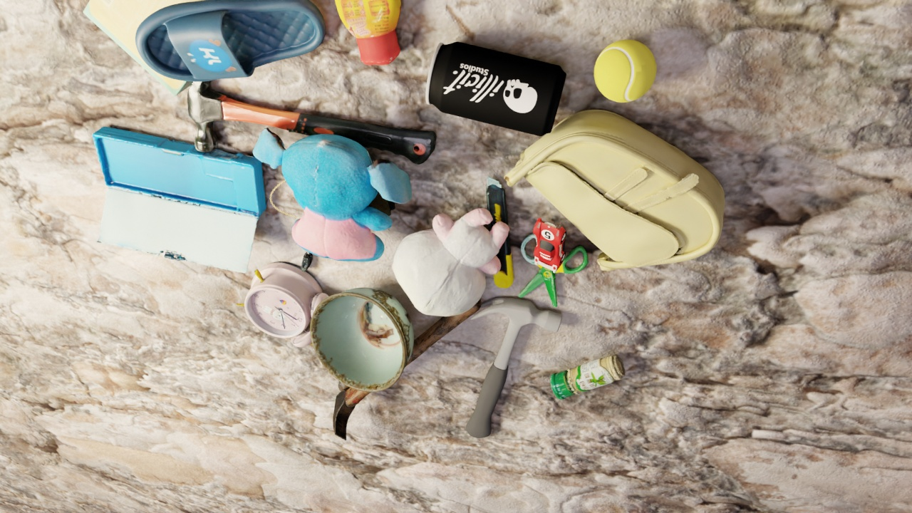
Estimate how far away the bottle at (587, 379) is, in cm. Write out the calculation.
Edge pixels: (550, 387), (623, 364)
True size parallel to the image plane: about 11.4 cm
Apparent size = sqrt((623 - 550)^2 + (387 - 364)^2) = 77 px
Focal length: about 650 px
Distance from the camera = focal length * true size / apparent size = 650 * 11.4 / 77 = 96.2 cm
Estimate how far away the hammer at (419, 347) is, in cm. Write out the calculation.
Edge pixels: (341, 437), (479, 302)
True size parallel to the image plane: about 30.0 cm
Apparent size = sqrt((479 - 341)^2 + (437 - 302)^2) = 193 px
Distance from the camera = focal length * true size / apparent size = 650 * 30.0 / 193 = 101.0 cm
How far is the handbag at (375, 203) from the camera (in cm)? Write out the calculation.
Edge pixels: (268, 194), (390, 215)
True size parallel to the image plane: about 17.2 cm
Apparent size = sqrt((390 - 268)^2 + (215 - 194)^2) = 124 px
Distance from the camera = focal length * true size / apparent size = 650 * 17.2 / 124 = 90.2 cm
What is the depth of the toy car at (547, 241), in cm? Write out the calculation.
Edge pixels: (550, 223), (546, 268)
True size parallel to the image plane: about 5.9 cm
Apparent size = sqrt((550 - 546)^2 + (268 - 223)^2) = 45 px
Distance from the camera = focal length * true size / apparent size = 650 * 5.9 / 45 = 85.2 cm
